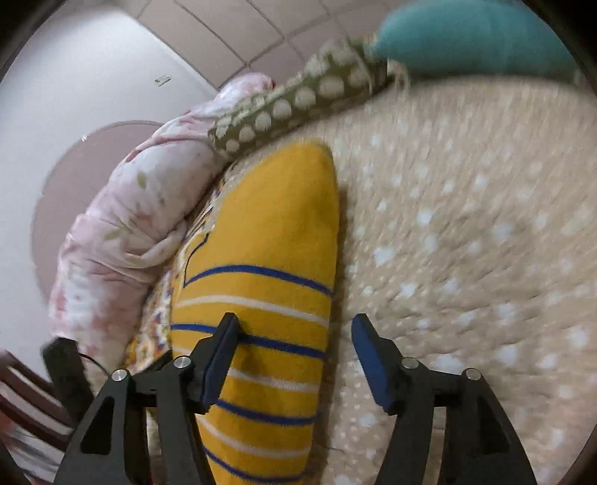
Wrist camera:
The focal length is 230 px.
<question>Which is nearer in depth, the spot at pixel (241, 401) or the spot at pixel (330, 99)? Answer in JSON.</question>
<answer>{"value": "spot at pixel (241, 401)"}</answer>
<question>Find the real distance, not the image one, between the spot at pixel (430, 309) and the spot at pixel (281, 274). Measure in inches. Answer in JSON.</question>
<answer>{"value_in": 4}</answer>
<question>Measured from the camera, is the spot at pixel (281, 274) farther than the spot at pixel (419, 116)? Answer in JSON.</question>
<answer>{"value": false}</answer>
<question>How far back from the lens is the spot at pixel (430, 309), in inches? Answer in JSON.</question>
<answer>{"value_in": 4}</answer>
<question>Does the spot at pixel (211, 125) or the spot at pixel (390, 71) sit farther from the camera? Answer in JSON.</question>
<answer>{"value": "spot at pixel (211, 125)"}</answer>
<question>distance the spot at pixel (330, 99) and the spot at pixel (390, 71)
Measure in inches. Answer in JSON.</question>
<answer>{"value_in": 7}</answer>
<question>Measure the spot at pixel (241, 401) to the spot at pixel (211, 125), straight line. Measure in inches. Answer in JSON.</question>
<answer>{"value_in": 24}</answer>
